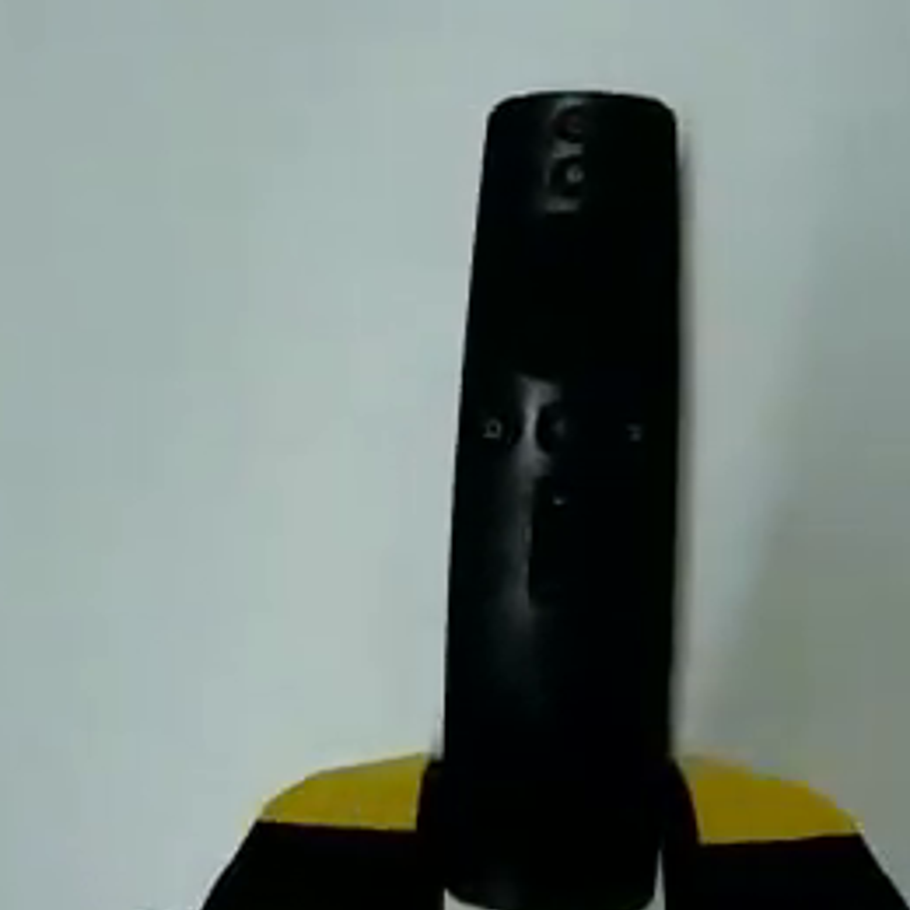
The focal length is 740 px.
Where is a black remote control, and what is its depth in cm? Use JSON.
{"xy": [547, 789], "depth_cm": 10.2}
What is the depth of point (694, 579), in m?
0.132
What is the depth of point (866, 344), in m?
0.140
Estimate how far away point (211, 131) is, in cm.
15.8
